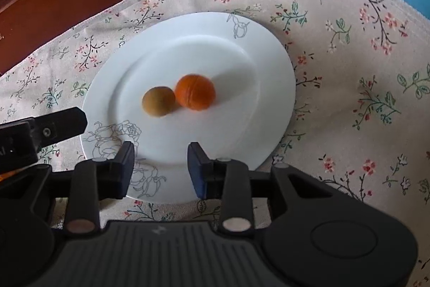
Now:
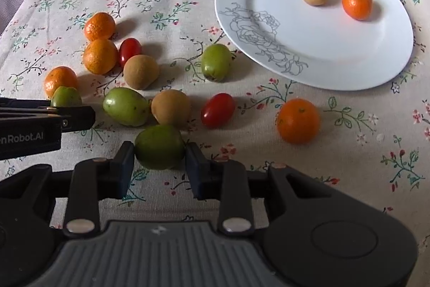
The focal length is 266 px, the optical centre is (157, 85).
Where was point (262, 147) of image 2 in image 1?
hidden
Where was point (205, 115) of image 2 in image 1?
hidden
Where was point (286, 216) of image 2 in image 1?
on the gripper
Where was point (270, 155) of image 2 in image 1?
hidden
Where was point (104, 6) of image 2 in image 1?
hidden
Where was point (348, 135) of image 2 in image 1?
hidden
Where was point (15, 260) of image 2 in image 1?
on the gripper
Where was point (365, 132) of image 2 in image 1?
hidden
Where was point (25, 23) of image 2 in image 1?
out of view
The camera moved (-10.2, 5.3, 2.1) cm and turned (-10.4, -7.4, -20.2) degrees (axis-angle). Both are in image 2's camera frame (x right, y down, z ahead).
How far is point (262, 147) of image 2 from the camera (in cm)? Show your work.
In image 1: hidden, so can't triangulate
Estimated depth ≈ 16.6 cm
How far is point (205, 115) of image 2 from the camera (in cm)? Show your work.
In image 1: hidden, so can't triangulate
Estimated depth ≈ 17.9 cm
